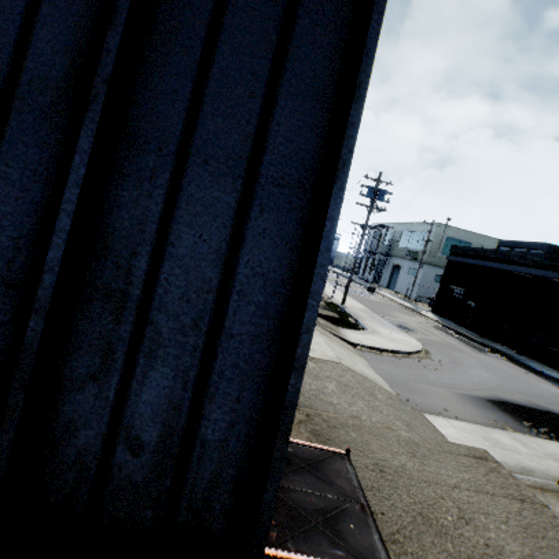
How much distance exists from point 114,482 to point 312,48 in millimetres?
2811

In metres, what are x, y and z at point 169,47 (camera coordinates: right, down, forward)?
(-0.65, -1.36, 2.65)

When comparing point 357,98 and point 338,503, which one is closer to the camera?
point 357,98

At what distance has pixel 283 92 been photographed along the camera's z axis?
273 cm

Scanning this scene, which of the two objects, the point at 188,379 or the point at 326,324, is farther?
the point at 326,324

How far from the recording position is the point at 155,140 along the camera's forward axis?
2.59m

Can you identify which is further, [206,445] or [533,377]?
[533,377]

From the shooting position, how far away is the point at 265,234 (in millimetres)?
2632

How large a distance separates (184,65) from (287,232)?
1159mm

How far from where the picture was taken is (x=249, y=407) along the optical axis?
2520 millimetres

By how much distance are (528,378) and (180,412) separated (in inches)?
1017

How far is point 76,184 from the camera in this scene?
7.80 feet

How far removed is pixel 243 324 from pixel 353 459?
5.92 meters

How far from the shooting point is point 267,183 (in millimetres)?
2664

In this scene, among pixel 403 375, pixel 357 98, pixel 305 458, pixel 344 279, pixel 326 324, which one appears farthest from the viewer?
pixel 344 279

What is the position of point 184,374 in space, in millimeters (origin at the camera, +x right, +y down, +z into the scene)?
(-545, 550, 2481)

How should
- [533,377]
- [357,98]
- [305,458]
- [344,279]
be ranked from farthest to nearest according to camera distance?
[344,279], [533,377], [305,458], [357,98]

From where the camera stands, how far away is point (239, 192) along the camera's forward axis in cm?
263

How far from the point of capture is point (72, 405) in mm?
2372

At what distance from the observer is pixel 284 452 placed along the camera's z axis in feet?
7.90

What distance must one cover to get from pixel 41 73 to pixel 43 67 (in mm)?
33

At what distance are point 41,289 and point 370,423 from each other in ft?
27.4

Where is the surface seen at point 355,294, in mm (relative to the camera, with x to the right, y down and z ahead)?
(7830, 1705, 45955)
